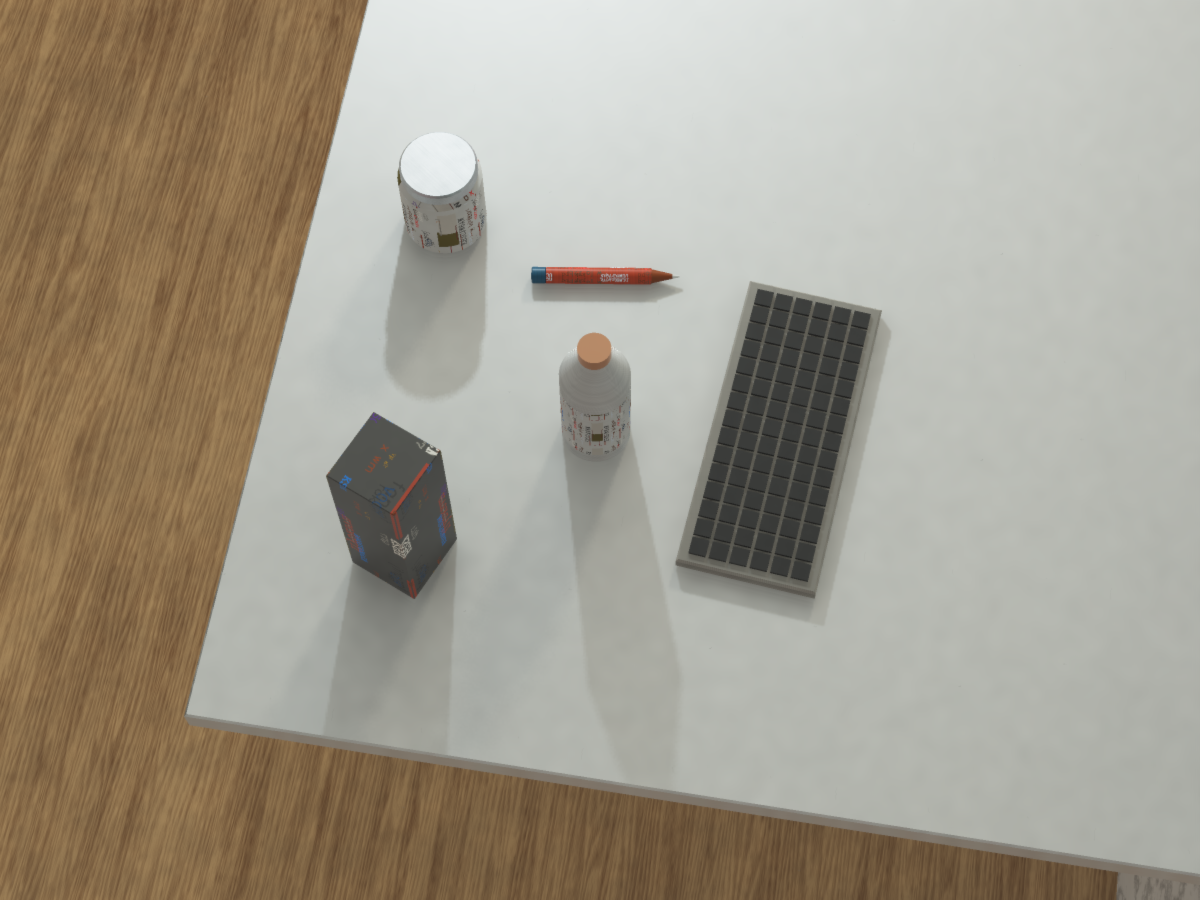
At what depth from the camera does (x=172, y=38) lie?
3191 mm

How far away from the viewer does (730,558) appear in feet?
6.235

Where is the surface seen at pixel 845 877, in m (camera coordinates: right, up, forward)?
(0.310, -0.539, 2.645)

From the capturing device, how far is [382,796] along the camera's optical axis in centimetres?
269.4

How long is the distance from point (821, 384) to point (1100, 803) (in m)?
0.459

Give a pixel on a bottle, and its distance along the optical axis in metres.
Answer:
(595, 399), 1.850 metres

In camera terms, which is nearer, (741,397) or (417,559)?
(417,559)

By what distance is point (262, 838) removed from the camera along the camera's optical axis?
267.2cm

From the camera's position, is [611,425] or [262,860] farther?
[262,860]

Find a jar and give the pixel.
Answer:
(442, 192)

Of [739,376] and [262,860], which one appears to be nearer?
[739,376]

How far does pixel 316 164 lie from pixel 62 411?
1.715ft

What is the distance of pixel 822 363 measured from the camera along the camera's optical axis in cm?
198.3

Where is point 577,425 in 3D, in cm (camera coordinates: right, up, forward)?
(-2.0, 2.2, 189.9)

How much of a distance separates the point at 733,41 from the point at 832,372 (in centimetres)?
40.0

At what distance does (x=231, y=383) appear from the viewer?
9.659 feet

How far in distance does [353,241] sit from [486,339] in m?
0.172

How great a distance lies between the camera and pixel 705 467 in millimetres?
1942

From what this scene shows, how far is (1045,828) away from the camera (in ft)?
5.943
